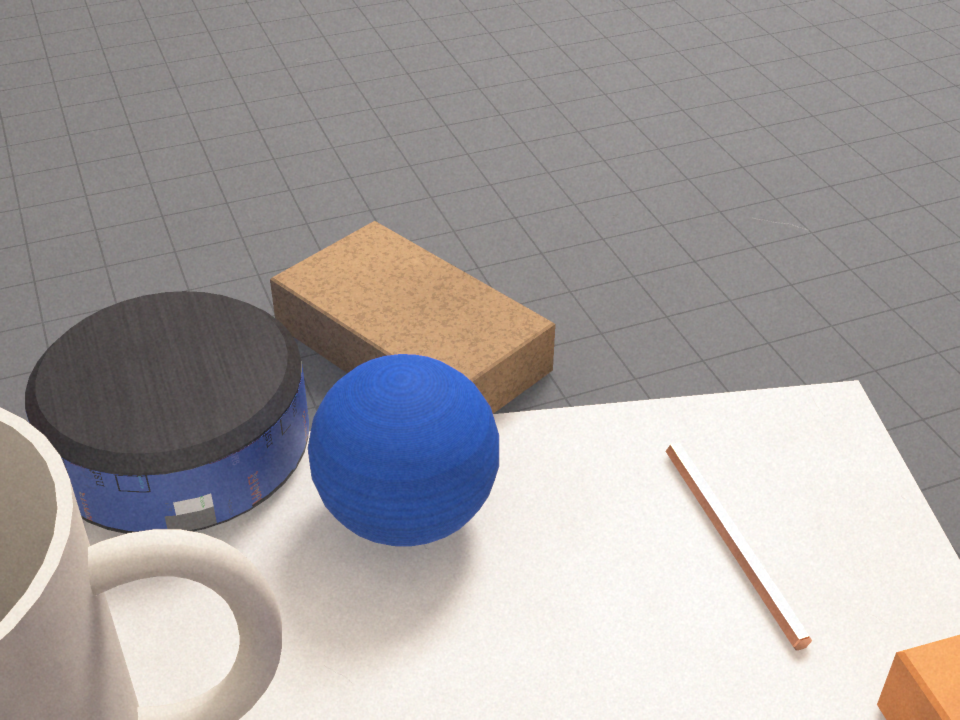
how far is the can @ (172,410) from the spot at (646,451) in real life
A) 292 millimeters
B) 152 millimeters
B
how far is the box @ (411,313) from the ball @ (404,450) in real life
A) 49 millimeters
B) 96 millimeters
B
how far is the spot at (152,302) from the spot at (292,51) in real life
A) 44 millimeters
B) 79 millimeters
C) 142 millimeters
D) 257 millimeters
D
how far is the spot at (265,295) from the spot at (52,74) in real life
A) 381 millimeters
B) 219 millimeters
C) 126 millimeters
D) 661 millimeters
B
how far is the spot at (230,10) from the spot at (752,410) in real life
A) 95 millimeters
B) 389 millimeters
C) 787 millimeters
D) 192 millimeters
B
